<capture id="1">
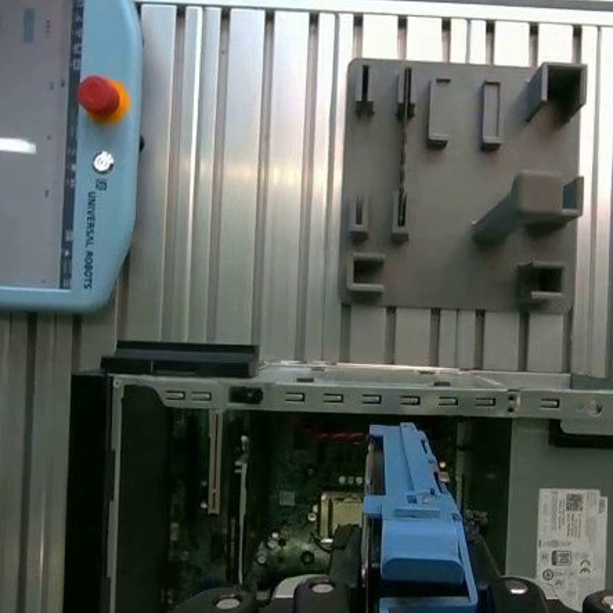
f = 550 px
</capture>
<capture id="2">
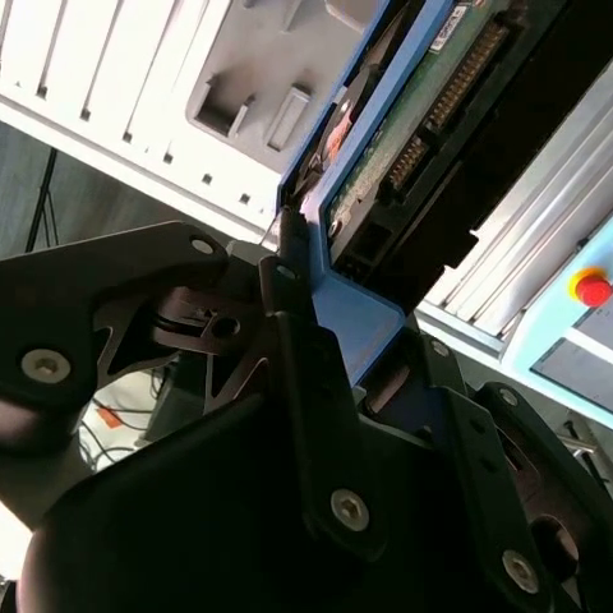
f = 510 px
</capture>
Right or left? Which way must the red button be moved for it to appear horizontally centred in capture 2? Left.
